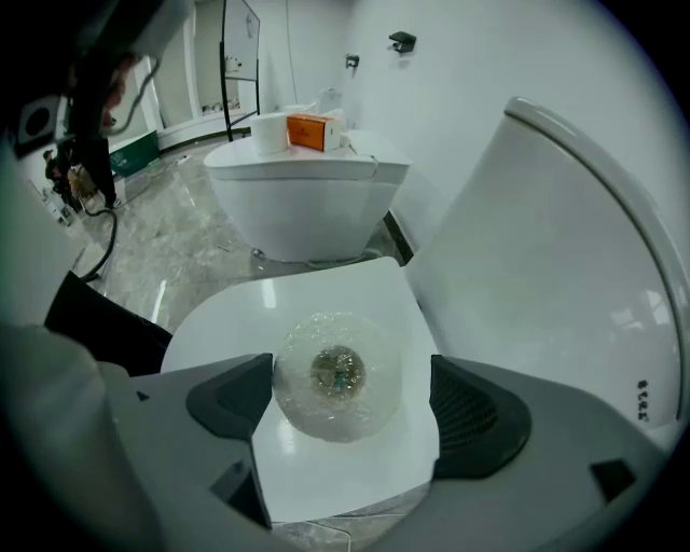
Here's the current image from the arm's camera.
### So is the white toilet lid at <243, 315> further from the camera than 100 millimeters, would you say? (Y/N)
Y.

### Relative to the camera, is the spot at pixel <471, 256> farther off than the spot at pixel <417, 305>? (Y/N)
N.

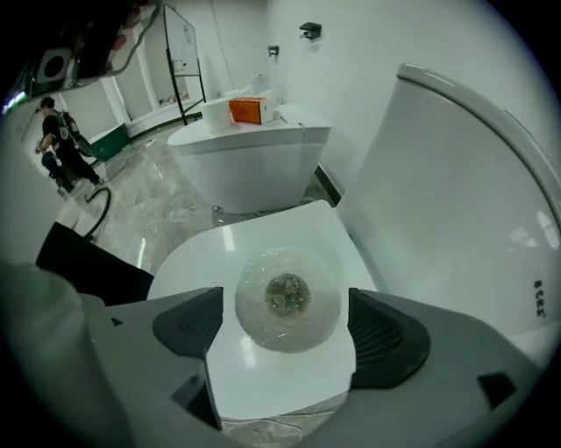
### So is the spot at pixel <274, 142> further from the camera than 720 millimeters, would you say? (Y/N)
N.

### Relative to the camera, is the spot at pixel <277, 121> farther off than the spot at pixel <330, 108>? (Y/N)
N.

